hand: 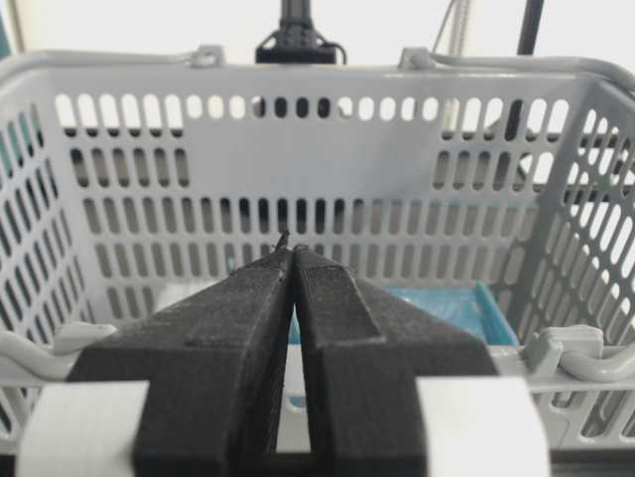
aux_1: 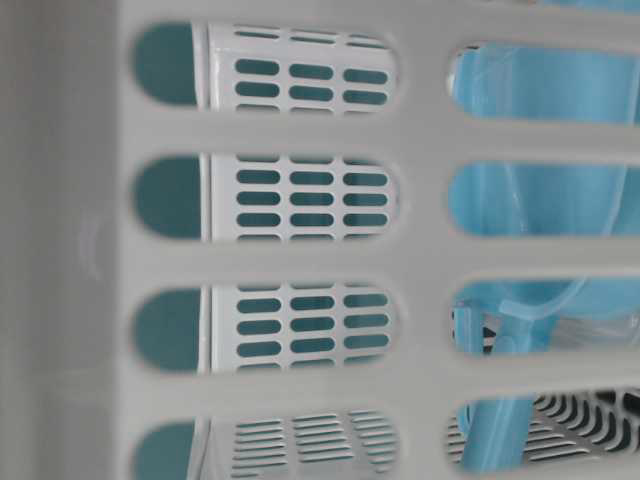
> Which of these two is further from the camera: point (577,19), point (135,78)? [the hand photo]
point (577,19)
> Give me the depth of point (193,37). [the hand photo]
about 99.2 cm
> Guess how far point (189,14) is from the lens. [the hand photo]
about 97.3 cm
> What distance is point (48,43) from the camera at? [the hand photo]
about 100.1 cm
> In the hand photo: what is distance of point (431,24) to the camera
about 97.7 cm
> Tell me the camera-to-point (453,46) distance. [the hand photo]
about 99.9 cm
